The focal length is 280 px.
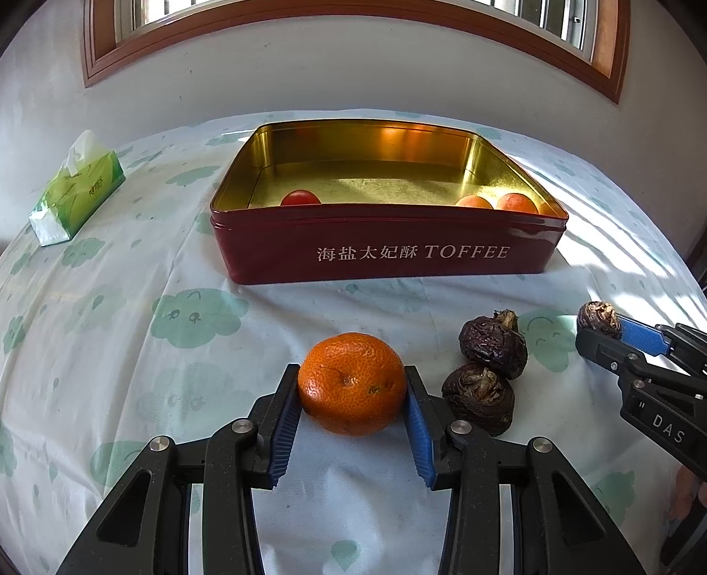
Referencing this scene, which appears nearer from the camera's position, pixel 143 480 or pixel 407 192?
pixel 143 480

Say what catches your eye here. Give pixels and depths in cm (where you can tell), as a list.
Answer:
- green tissue pack (77,189)
- tablecloth (117,336): 13.1 cm
- wood-framed window (349,3)

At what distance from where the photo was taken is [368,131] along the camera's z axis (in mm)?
265

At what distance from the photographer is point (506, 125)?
1.868 ft

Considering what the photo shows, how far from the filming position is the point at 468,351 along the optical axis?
120mm

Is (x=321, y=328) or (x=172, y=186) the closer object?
(x=321, y=328)

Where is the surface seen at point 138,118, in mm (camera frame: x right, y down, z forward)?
(-568, -459, 491)

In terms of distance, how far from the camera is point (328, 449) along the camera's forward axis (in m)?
0.104

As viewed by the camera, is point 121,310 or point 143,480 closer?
point 143,480

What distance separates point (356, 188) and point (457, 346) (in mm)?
168

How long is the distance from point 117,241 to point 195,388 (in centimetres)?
18.7

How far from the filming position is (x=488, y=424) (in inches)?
3.86

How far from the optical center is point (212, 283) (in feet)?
0.536

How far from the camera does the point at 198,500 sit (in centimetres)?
8.2

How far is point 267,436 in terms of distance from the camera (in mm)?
69

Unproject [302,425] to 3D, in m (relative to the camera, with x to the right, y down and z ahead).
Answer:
(-0.022, 0.059, 0.111)

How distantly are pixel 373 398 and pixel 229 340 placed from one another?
0.283ft

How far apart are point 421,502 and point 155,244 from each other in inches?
9.74
